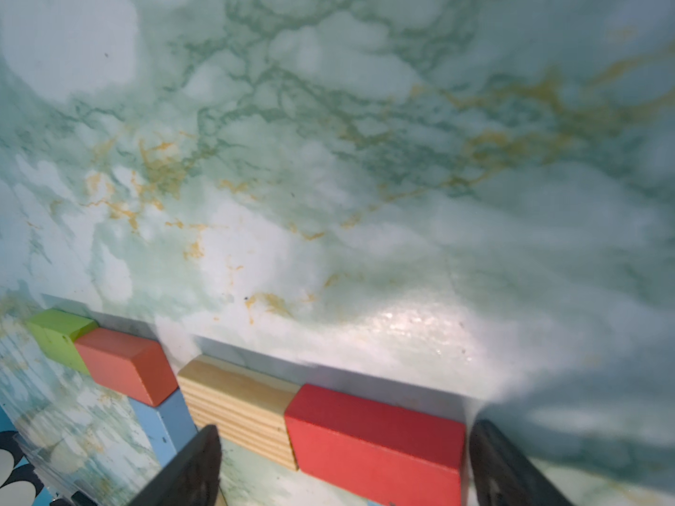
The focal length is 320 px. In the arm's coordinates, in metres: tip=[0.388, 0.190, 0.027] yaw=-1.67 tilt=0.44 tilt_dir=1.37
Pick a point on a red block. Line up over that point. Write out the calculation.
Red block: at (385, 451)
Going straight down, the gripper lands at: (351, 419)
Offset right in the image ≈ 0.012 m
Offset up in the image ≈ -0.003 m
Image right, in the arm's axes = (cos(yaw), sin(yaw)) = (cos(-1.67), sin(-1.67)) = (-0.099, -0.995)
Image up, in the arm's axes = (-sin(yaw), cos(yaw)) = (0.995, -0.099)
Move = offset right * image right + offset up * image up = 0.012 * (-0.099, -0.995) + (-0.003) * (0.995, -0.099) = (-0.004, -0.012) m
Target = tip + move = (0.388, 0.190) + (-0.004, -0.012) = (0.384, 0.178) m
Length of the move = sqrt((-0.004)^2 + (-0.012)^2) = 0.013 m
Lined up before the move (within 0.02 m)? 0.013 < 0.02, so yes
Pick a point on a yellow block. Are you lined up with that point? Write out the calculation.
Yellow block: at (234, 398)
Going straight down, the gripper lands at: (351, 419)
Offset right in the image ≈ -0.047 m
Offset up in the image ≈ -0.011 m (measured parallel to the ground, though from here the point appears above the landing spot)
Image right, in the arm's axes = (cos(yaw), sin(yaw)) = (cos(-1.67), sin(-1.67)) = (-0.099, -0.995)
Image up, in the arm's axes = (-sin(yaw), cos(yaw)) = (0.995, -0.099)
Move = offset right * image right + offset up * image up = -0.047 * (-0.099, -0.995) + (-0.011) * (0.995, -0.099) = (-0.006, 0.048) m
Target = tip + move = (0.388, 0.190) + (-0.006, 0.048) = (0.382, 0.238) m
Length of the move = sqrt((-0.006)^2 + 0.048^2) = 0.048 m
Lined up (within 0.02 m)? 0.048 >= 0.02, so no
